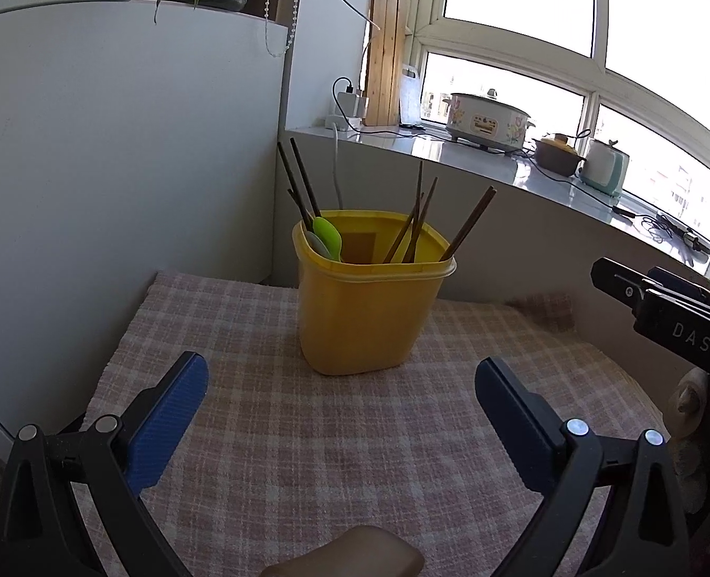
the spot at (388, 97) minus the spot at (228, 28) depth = 52.8 cm.
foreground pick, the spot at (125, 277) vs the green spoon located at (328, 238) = The green spoon located at (328, 238).
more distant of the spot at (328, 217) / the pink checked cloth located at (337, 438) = The spot at (328, 217).
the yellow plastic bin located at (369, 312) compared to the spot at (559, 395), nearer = The yellow plastic bin located at (369, 312).
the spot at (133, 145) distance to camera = 28.8 cm.
